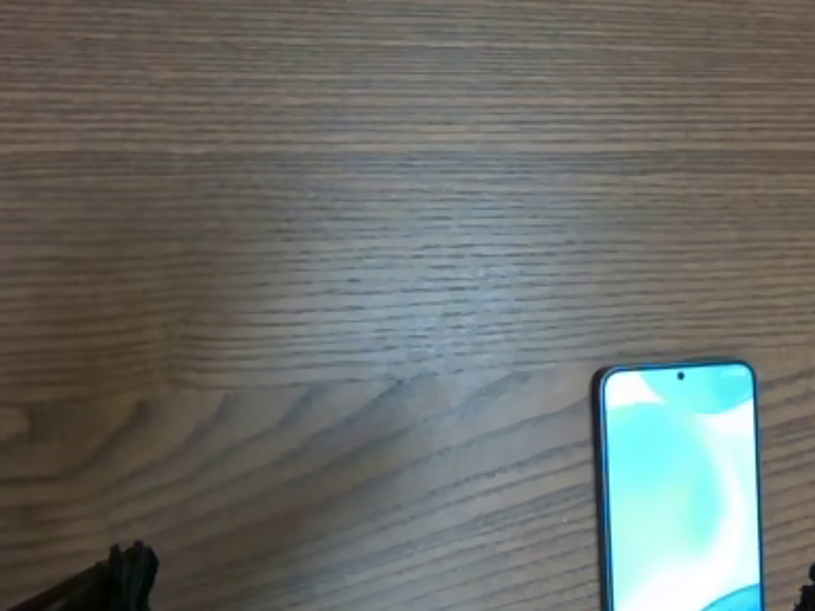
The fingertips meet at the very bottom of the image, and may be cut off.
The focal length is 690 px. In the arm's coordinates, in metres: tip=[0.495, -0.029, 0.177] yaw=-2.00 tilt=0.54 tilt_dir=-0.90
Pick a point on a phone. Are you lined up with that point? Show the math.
Phone: at (678, 431)
Spot straight below the gripper: (358, 449)
Gap right in the picture ≈ 0.135 m
Gap up in the picture ≈ 0.006 m
Picture right, in the arm's axes = (cos(yaw), sin(yaw)) = (cos(-2.00), sin(-2.00)) = (-0.416, -0.909)
Picture up, in the arm's axes = (-sin(yaw), cos(yaw)) = (0.909, -0.416)
Move = gap right × picture right + gap up × picture up = 0.135 × (-0.416, -0.909) + 0.006 × (0.909, -0.416) = (-0.051, -0.125) m
Goal = tip + move = (0.495, -0.029) + (-0.051, -0.125) = (0.444, -0.154) m
Length of the move = √((-0.051)² + (-0.125)²) = 0.135 m
Lined up (within 0.02 m)? 0.135 ≥ 0.02, so no
